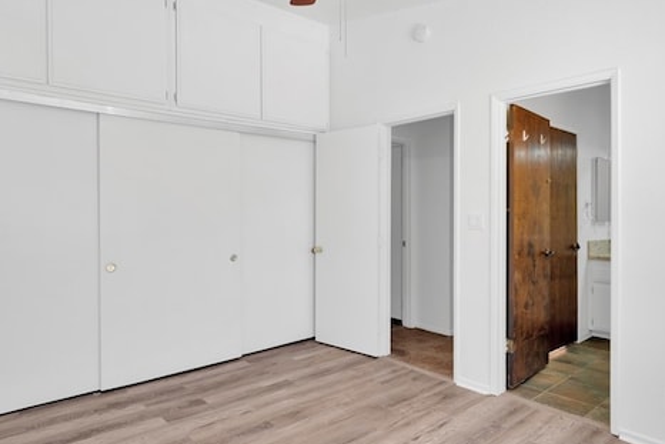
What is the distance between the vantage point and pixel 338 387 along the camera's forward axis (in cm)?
328

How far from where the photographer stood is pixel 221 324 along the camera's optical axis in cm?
374

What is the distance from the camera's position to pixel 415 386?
3.32m

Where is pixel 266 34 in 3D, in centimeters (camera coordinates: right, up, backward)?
(-56, 159, -385)

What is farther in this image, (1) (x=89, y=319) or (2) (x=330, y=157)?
(2) (x=330, y=157)

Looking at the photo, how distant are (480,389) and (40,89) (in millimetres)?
3473

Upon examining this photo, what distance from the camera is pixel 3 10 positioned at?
2.66m

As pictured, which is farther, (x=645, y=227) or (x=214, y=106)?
(x=214, y=106)

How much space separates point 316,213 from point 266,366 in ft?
4.77

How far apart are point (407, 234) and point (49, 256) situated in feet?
11.1

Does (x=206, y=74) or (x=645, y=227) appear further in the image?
(x=206, y=74)

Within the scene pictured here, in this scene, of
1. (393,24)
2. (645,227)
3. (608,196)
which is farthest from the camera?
(608,196)

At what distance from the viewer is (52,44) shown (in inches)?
111

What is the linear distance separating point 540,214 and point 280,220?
7.22ft

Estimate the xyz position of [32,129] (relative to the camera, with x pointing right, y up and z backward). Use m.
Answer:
(-1.86, 0.58, -2.86)

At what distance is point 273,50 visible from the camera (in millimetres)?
3900

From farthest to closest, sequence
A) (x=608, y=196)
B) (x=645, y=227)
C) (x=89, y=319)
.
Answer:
1. (x=608, y=196)
2. (x=89, y=319)
3. (x=645, y=227)

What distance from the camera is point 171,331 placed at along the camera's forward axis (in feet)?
11.4

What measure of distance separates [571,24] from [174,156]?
285 cm

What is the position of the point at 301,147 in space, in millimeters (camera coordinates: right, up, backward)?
(-288, 707, -4319)

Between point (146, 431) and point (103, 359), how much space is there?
0.77m

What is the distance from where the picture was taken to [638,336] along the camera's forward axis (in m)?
2.53

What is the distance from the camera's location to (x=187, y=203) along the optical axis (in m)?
3.53
